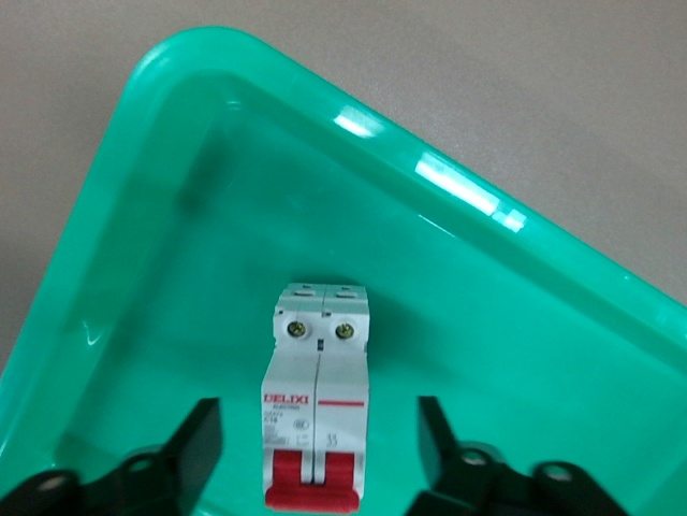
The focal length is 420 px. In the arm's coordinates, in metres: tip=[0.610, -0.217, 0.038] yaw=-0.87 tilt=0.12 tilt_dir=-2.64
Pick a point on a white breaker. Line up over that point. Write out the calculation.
White breaker: at (319, 388)
Where the gripper would land: (318, 411)
Error right in the picture ≈ 0.003 m
Error up in the picture ≈ 0.025 m
Picture right, in the arm's axes = (cos(yaw), sin(yaw)) = (cos(-0.87), sin(-0.87)) = (0.645, -0.764)
Picture up, in the arm's axes = (-sin(yaw), cos(yaw)) = (0.764, 0.645)
Move = error right × picture right + error up × picture up = 0.003 × (0.645, -0.764) + 0.025 × (0.764, 0.645) = (0.021, 0.014) m
Goal = tip + move = (0.610, -0.217) + (0.021, 0.014) = (0.631, -0.203) m
Length of the move = √(0.021² + 0.014²) = 0.025 m
Lined up before the move (within 0.02 m)? 0.025 ≥ 0.02, so no
